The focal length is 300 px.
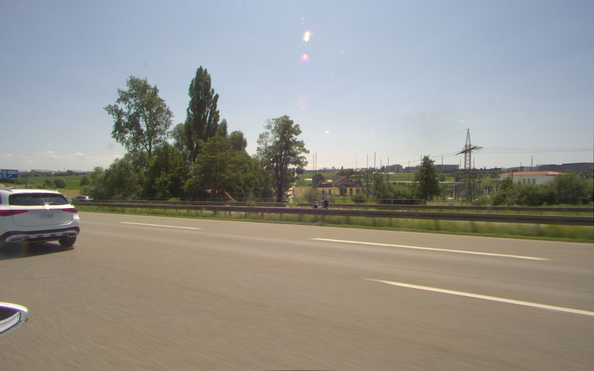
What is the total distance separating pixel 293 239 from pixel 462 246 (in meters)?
5.24

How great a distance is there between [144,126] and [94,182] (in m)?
16.6

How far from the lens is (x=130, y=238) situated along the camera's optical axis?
1060 cm

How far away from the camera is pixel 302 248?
8.65 meters

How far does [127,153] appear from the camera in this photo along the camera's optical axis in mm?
73122

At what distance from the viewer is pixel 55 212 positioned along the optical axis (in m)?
5.91

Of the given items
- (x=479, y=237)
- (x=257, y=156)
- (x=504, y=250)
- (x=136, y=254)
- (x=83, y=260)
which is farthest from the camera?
(x=257, y=156)

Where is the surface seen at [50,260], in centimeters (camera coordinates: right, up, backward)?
(-568, -154, -701)

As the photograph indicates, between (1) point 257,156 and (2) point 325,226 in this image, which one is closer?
(2) point 325,226

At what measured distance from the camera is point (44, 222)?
6.86 meters

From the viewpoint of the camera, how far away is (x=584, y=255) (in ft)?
25.5

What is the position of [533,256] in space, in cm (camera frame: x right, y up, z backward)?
(602, -160, -776)

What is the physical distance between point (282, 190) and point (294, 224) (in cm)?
3957

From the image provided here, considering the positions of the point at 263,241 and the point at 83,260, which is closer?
the point at 83,260

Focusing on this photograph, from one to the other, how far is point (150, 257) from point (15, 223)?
288 centimetres

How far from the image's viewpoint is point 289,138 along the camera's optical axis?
56535mm

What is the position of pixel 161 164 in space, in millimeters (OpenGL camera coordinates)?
(-26460, 4962, -59061)

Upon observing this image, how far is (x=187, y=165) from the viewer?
74.0 m

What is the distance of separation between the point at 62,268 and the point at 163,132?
70986 mm

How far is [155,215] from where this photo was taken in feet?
71.9

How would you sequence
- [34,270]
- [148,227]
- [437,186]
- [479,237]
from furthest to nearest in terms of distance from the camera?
[437,186], [148,227], [479,237], [34,270]

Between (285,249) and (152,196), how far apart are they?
57.5m
